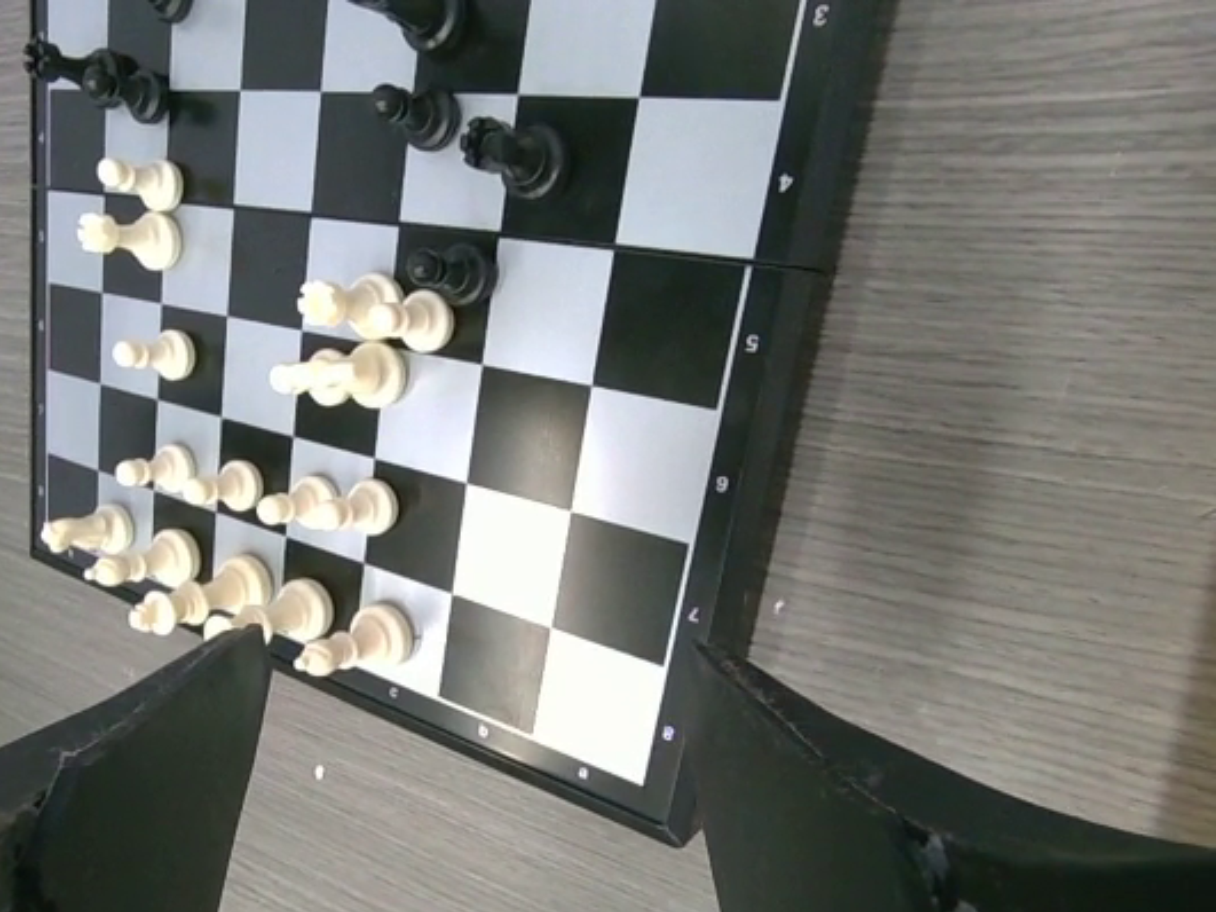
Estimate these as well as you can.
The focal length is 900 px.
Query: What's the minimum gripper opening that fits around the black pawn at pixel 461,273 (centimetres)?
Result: 1.4 centimetres
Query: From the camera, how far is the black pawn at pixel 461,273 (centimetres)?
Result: 22.0 centimetres
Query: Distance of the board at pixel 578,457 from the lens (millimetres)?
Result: 221 millimetres
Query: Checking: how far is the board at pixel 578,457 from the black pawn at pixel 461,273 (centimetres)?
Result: 5.3 centimetres
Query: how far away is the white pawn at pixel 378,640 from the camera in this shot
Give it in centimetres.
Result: 25.3 centimetres
